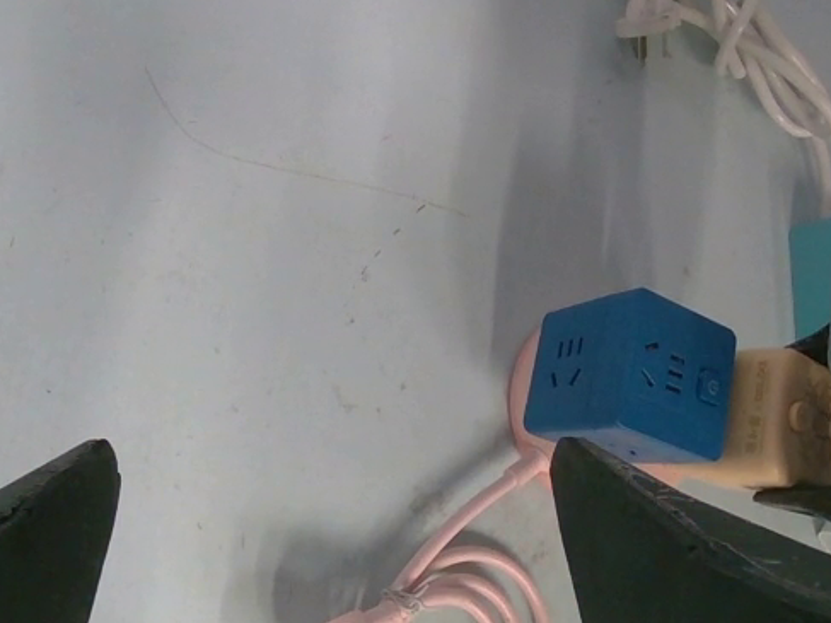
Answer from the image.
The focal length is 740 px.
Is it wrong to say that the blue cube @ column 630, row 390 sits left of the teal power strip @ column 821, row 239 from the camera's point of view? no
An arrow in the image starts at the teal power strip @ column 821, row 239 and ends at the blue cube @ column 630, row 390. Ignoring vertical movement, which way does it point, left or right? left
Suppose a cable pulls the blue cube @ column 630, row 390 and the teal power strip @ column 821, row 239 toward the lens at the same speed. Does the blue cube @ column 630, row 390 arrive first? yes
